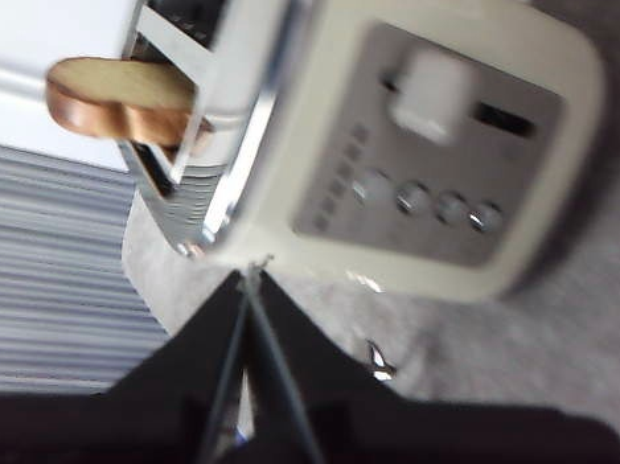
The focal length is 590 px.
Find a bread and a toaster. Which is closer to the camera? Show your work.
Bread: pixel (135, 101), depth ≈ 28.0 cm
Toaster: pixel (390, 128), depth ≈ 22.1 cm
Compare the depths: 22.1 < 28.0
Closer to the camera: toaster
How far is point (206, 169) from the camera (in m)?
0.236
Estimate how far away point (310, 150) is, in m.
0.216
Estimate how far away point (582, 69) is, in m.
0.248
